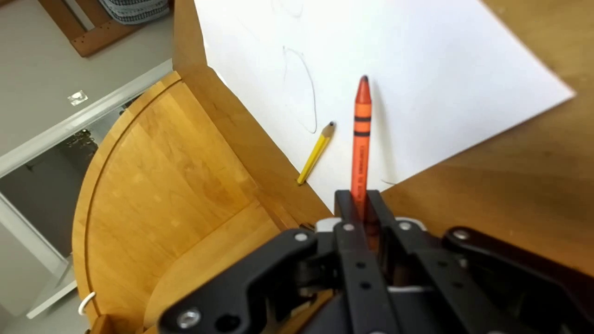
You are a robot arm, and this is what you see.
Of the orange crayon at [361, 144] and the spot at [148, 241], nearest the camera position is the orange crayon at [361, 144].
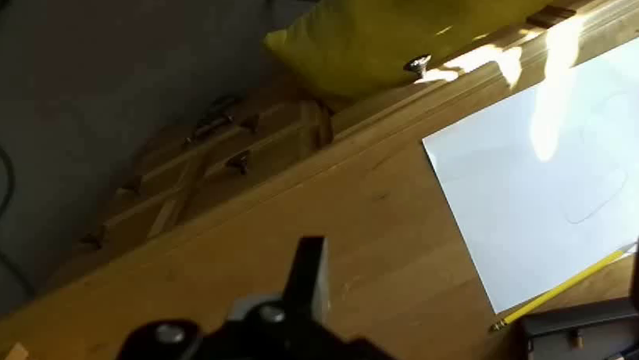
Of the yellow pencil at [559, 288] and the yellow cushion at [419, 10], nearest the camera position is the yellow pencil.
